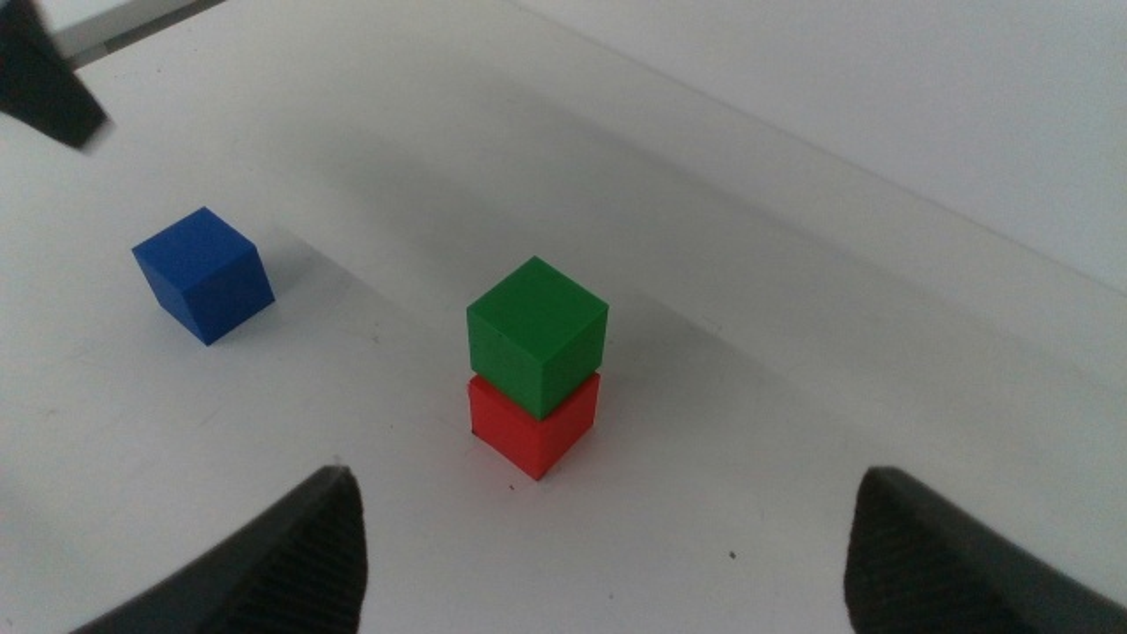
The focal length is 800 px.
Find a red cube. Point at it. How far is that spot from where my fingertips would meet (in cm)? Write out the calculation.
Where the fingertips would meet: pixel (608, 527), depth ≈ 11.9 cm
Red cube: pixel (534, 441), depth ≈ 40.7 cm
Forward = object depth - fingertip depth = 40.7 - 11.9 = 28.8 cm
Right of the fingertips ≈ -2.2 cm
Down from the fingertips ≈ 3.3 cm
Straight-line distance = sqrt(forward^2 + right^2 + down^2) = sqrt(28.8^2 + (-2.2)^2 + 3.3^2) = 29.1 cm
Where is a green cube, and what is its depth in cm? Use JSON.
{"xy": [537, 317], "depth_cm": 37.1}
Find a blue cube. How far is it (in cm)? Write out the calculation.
Location: (201, 265)
Edge pixels: (176, 224), (237, 324)
Span in the image = sqrt((237 - 176)^2 + (324 - 224)^2) = 117 px
Actual span ≈ 6.8 cm
Depth = focal length * actual span / span in the image = 800 * 6.8 / 117 = 46.5 cm
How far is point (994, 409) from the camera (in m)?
0.49
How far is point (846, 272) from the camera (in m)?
0.55
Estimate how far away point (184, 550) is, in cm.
40.5
